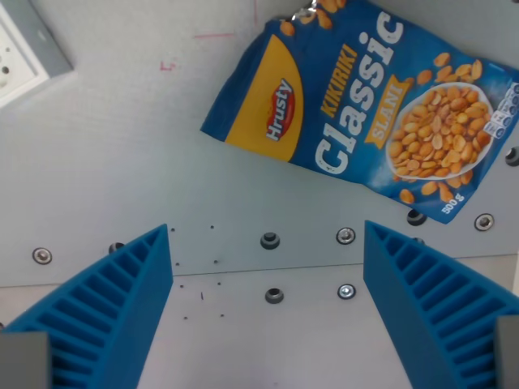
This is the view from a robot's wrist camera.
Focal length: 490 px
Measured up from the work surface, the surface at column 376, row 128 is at 3 cm.
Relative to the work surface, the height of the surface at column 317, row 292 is 0 cm.
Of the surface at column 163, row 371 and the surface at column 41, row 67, the surface at column 41, row 67 is higher.
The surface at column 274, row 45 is 3 cm above the work surface.
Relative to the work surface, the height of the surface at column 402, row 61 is 4 cm.
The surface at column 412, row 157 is 3 cm above the work surface.
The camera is 40 cm above the work surface.
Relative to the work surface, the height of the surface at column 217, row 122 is 4 cm.
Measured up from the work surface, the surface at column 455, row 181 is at 2 cm.
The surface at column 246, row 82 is 3 cm above the work surface.
